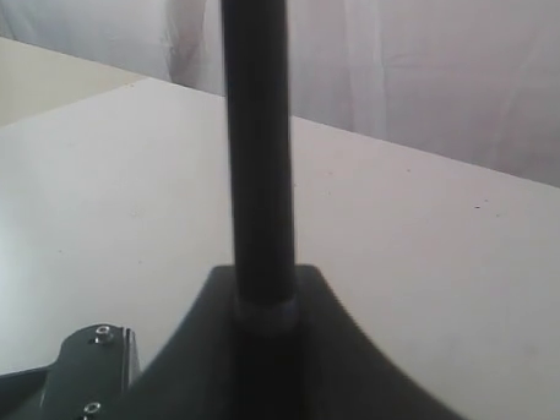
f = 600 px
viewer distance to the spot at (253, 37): 8 cm.
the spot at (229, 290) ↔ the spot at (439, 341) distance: 35 cm.
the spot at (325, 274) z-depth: 51 cm.
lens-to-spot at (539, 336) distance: 43 cm.
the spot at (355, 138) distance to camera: 75 cm.
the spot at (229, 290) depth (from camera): 11 cm.
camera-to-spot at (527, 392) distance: 39 cm.
